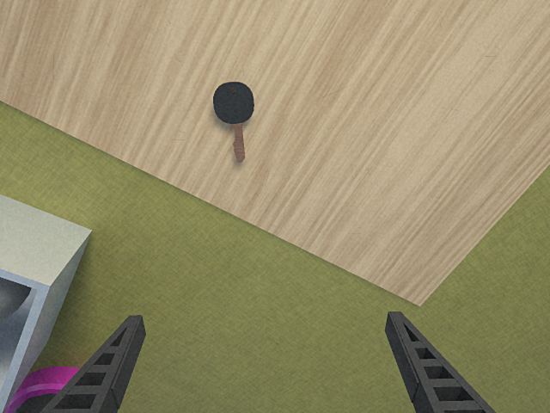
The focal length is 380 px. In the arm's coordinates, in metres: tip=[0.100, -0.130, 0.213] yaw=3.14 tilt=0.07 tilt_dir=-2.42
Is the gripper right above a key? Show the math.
Key: at (235, 111)
Where the gripper would land: (254, 174)
Error right in the picture ~ -0.012 m
Error up in the picture ~ 0.046 m
Picture right, in the arm's axes = (cos(yaw), sin(yaw)) = (cos(3.14), sin(3.14)) = (-1.000, 0.002)
Picture up, in the arm's axes = (-sin(yaw), cos(yaw)) = (-0.002, -1.000)
Move = error right * picture right + error up * picture up = -0.012 * (-1.000, 0.002) + 0.046 * (-0.002, -1.000) = (0.012, -0.046) m
New position = tip + move = (0.100, -0.130) + (0.012, -0.046) = (0.112, -0.176) m
Length of the move = sqrt(0.012**2 + (-0.046)**2) = 0.048 m
Lined up (within 0.02 m)? 0.048 >= 0.02, so no
